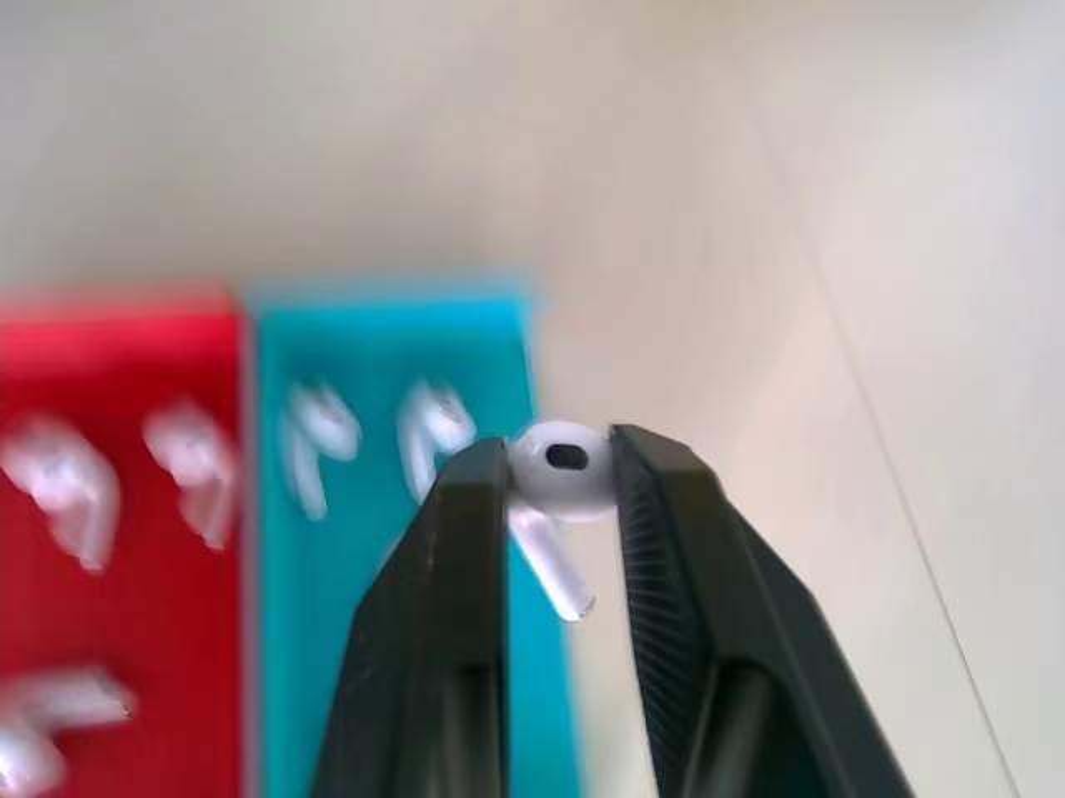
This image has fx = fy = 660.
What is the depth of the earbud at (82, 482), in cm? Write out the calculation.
Real size ≈ 2.2 cm
Edges: (44, 511), (108, 463)
Size in pixels = √((108 − 44)² + (511 − 463)²) = 80 px
Depth = focal length × real size / size in pixels = 660 × 2.2 / 80 = 18.2 cm
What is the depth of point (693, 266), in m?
0.247
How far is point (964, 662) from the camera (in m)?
0.225
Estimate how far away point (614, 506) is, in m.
0.098
